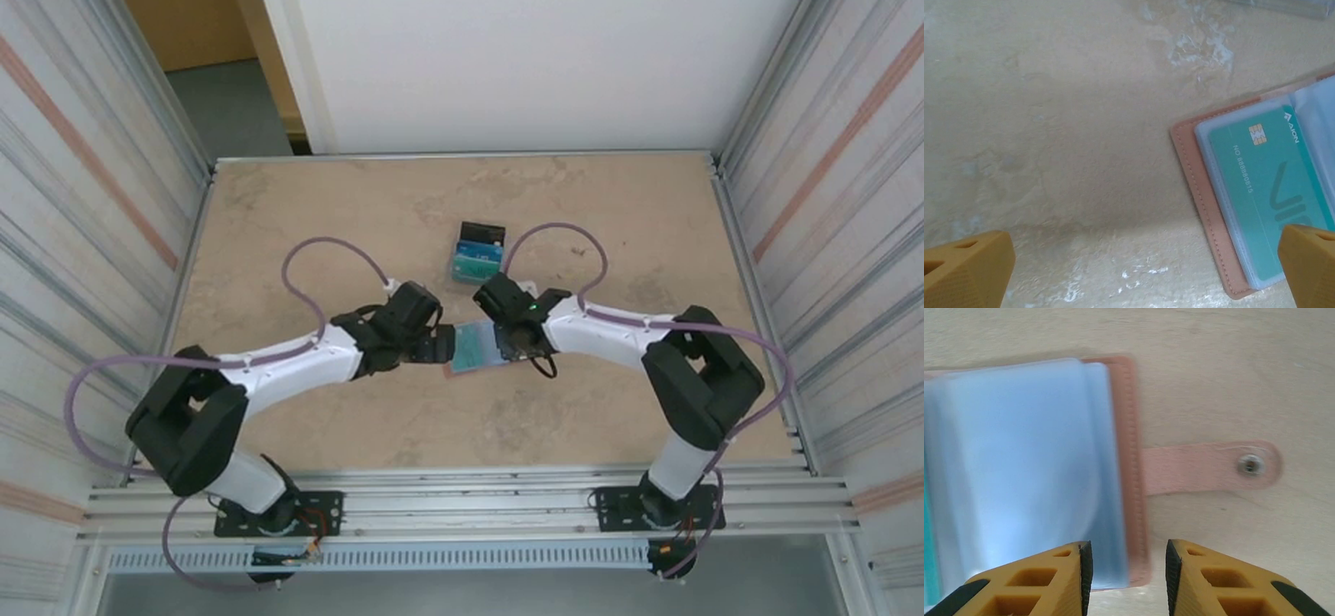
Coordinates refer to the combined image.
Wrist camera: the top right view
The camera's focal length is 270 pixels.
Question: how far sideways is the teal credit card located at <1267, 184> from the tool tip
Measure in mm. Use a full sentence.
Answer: The lateral move that lines the hand up with the teal credit card located at <1267, 184> is 70 millimeters to the right.

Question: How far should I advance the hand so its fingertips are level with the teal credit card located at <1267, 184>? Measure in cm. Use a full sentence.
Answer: Projected onto the approach axis, the distance from the fingertips to the teal credit card located at <1267, 184> comes to 5.4 centimeters.

